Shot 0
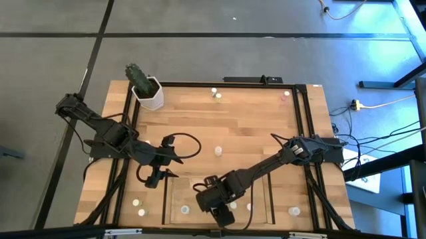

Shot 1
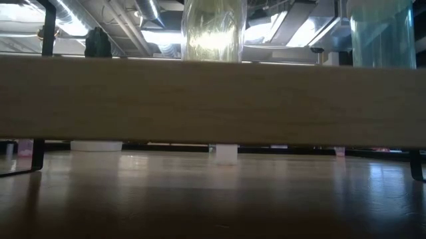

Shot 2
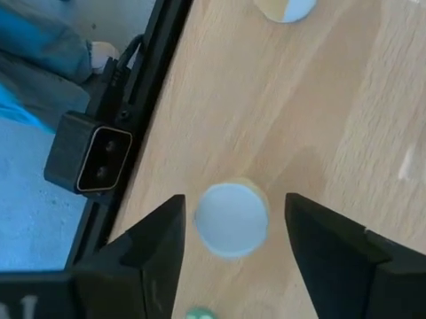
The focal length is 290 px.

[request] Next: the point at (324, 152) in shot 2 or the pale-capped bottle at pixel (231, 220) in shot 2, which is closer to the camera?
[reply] pale-capped bottle at pixel (231, 220) in shot 2
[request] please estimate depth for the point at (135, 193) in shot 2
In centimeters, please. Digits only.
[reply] 17.3
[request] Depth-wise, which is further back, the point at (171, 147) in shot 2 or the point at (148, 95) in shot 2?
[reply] point at (148, 95) in shot 2
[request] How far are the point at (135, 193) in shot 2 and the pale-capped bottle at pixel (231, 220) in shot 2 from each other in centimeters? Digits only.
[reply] 8.9
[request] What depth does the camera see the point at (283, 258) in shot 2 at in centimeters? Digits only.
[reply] 16.0
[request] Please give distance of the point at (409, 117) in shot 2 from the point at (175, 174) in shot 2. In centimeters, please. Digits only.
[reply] 13.0
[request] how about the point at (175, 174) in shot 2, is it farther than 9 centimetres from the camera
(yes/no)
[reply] Yes
